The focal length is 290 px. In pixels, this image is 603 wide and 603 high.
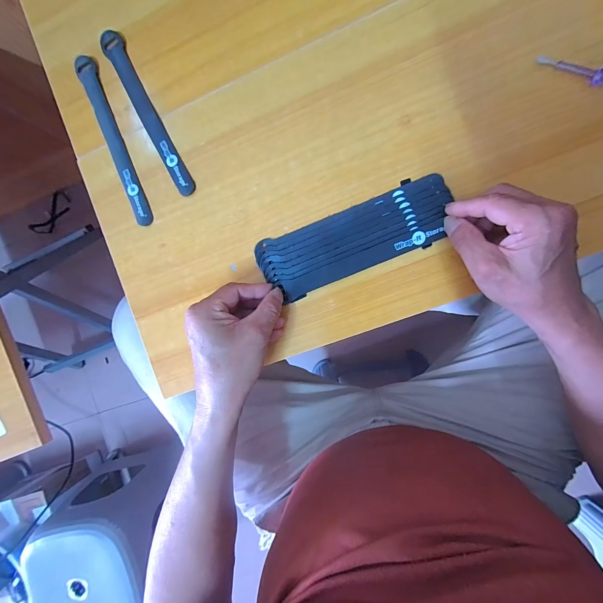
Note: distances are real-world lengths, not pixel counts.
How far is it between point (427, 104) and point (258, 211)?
19.9 centimetres

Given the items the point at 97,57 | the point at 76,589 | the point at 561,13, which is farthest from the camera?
the point at 76,589

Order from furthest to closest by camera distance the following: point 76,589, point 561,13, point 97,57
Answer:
point 76,589 → point 97,57 → point 561,13

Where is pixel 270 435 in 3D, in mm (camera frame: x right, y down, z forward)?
(-41, 176, 379)

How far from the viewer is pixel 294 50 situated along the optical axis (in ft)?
0.99

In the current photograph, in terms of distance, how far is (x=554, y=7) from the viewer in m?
0.26

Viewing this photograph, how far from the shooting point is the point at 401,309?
300mm

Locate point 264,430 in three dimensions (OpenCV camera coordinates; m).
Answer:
(-0.048, 0.168, 0.377)

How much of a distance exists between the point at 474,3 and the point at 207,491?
0.51m

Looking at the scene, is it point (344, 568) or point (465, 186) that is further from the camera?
point (465, 186)

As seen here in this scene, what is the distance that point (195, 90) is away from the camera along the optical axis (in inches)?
12.39

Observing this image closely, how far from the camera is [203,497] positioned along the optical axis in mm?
255

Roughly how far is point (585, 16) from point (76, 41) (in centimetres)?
52.4

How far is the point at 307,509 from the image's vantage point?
0.30 m

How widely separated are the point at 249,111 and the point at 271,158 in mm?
55

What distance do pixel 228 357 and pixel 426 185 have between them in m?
0.25

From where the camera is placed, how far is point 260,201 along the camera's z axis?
12.33 inches

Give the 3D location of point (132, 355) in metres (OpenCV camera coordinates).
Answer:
(-0.225, 0.072, 0.384)

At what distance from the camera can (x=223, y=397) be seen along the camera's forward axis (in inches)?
9.64

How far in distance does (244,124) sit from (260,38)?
92 millimetres

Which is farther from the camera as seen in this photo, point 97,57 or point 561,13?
point 97,57

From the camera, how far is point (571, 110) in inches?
10.57

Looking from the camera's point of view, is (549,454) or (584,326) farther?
(549,454)
